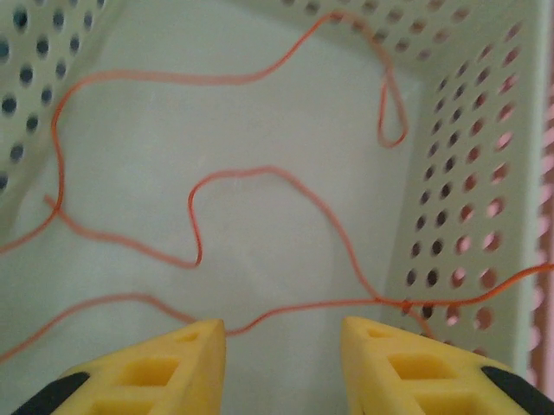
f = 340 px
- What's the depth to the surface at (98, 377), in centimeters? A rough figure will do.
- 6 centimeters
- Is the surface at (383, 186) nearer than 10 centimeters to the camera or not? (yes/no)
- no
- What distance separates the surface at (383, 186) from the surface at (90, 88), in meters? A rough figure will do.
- 0.17 meters
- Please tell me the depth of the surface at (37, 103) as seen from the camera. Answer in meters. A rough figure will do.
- 0.15 meters
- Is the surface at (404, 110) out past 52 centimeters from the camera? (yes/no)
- no
